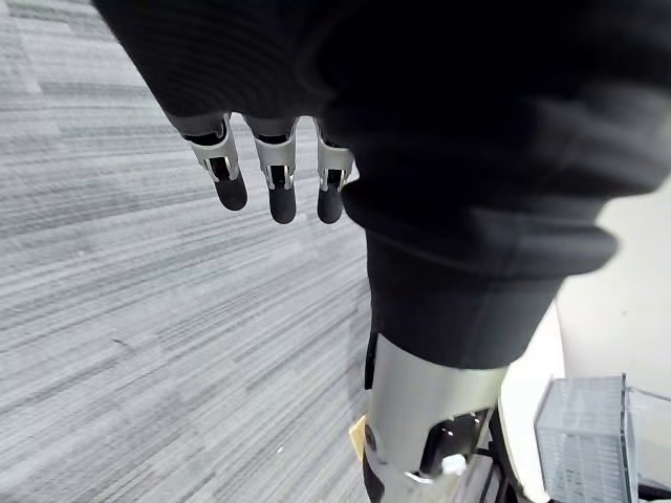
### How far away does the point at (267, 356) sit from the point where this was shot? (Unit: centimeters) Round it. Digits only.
71

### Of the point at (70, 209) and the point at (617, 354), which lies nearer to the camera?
point at (70, 209)

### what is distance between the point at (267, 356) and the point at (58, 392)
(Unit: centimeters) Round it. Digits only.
36

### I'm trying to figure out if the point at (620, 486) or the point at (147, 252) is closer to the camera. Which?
point at (147, 252)

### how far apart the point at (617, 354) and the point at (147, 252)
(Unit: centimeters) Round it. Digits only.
166

